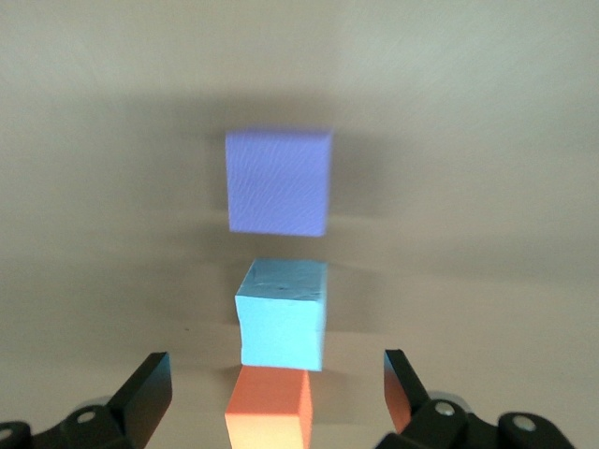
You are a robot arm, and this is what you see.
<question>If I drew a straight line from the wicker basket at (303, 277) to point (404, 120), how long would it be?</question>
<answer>not in view</answer>
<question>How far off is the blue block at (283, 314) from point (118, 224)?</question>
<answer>169 mm</answer>
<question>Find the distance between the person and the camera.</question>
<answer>no person visible</answer>
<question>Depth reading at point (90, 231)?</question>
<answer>314 mm</answer>
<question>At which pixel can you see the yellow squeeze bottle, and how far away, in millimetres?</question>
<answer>no yellow squeeze bottle in view</answer>
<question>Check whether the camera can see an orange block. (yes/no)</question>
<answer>yes</answer>
